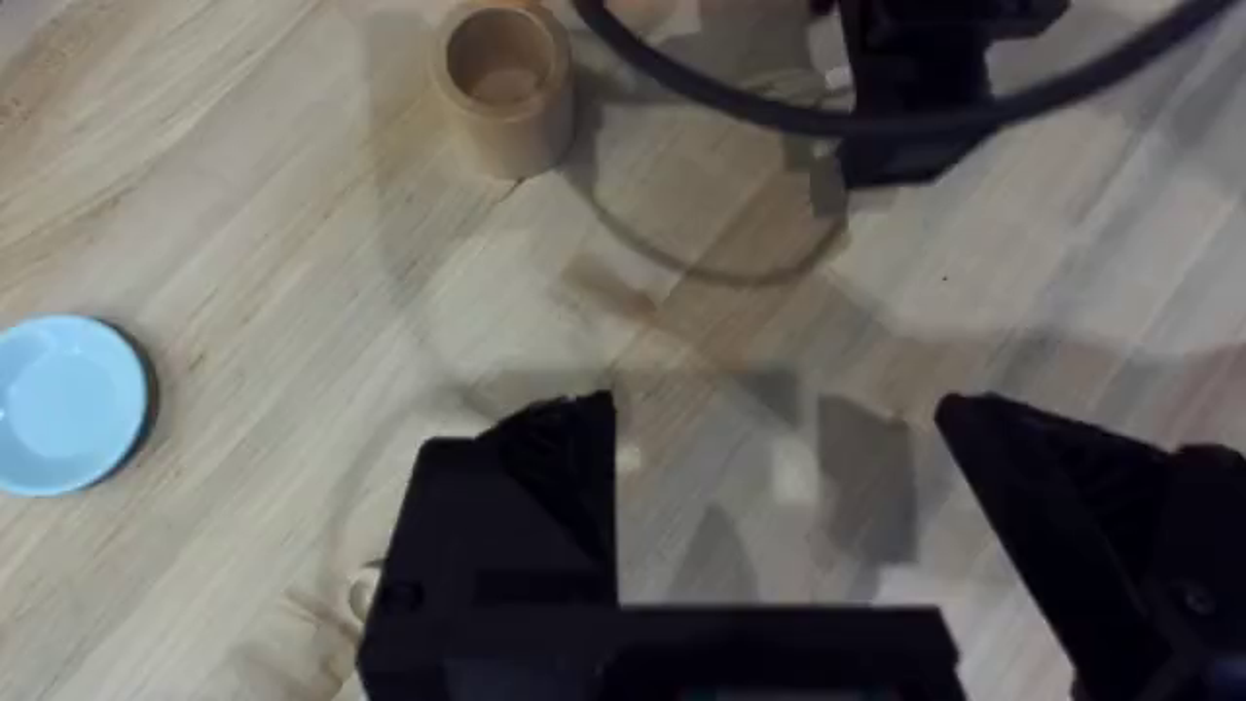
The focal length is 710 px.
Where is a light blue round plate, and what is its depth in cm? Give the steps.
Location: (71, 398)
Opposite edges: (78, 316), (78, 489)
Apparent span = 489 - 316 = 173 px
Real span ≈ 7.6 cm
Distance = focal length * real span / apparent span = 710 * 7.6 / 173 = 31.2 cm
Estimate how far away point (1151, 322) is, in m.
0.35
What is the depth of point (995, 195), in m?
0.35
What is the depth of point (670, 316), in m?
0.34
